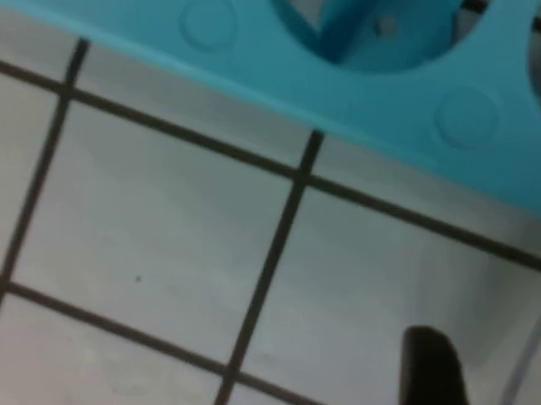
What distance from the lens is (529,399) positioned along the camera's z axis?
145mm

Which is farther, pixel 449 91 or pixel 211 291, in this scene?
pixel 211 291

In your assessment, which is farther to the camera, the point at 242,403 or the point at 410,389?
the point at 242,403

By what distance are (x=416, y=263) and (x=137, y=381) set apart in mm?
62

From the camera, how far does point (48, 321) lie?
15.8cm

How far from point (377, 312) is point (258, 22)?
0.072 metres

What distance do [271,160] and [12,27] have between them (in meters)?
0.061

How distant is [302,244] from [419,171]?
0.090ft

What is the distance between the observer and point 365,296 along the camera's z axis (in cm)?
14.9

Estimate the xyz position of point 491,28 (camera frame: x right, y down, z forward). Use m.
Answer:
(0.028, -0.022, 0.094)

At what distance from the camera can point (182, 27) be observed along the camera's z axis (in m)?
0.099

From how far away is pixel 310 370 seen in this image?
151mm

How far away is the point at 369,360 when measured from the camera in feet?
0.491

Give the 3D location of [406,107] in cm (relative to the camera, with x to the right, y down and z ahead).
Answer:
(1.8, -1.3, 9.6)

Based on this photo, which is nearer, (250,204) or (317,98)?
(317,98)

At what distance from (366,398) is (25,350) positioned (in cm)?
7.2

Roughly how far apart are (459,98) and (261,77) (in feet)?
0.086

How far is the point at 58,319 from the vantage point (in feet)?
0.518

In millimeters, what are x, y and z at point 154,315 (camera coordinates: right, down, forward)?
(-24, 23, 155)

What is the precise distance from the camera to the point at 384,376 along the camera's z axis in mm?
149

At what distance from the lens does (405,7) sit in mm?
139
